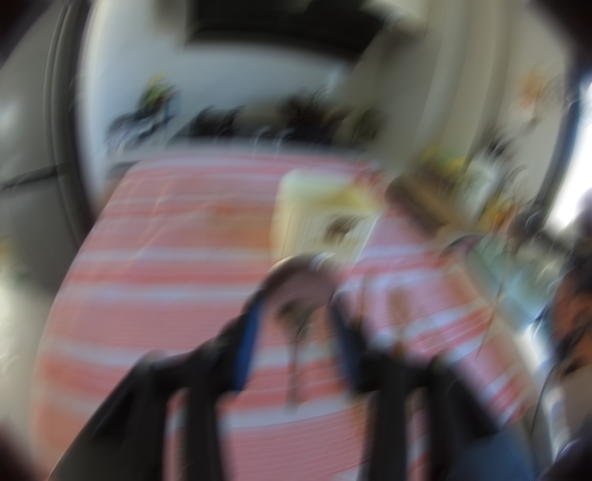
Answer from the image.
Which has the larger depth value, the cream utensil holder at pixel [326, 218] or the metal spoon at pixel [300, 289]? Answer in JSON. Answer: {"answer": "cream utensil holder"}
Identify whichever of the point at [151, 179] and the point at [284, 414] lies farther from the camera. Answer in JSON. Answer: {"answer": "point at [151, 179]"}
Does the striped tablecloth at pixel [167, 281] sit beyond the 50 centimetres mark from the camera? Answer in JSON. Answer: {"answer": false}
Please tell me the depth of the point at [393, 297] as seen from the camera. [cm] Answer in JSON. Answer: {"answer_cm": 39.1}
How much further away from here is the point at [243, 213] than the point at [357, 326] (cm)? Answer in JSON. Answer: {"answer_cm": 40.7}
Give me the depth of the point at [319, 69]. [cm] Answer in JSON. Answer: {"answer_cm": 98.0}
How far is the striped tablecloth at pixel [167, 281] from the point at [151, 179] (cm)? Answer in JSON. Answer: {"answer_cm": 39.8}
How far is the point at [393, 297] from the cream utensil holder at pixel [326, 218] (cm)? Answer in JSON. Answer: {"answer_cm": 20.1}
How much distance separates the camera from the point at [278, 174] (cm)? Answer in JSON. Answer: {"answer_cm": 68.1}
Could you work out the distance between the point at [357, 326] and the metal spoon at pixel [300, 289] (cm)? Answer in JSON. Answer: {"answer_cm": 3.7}
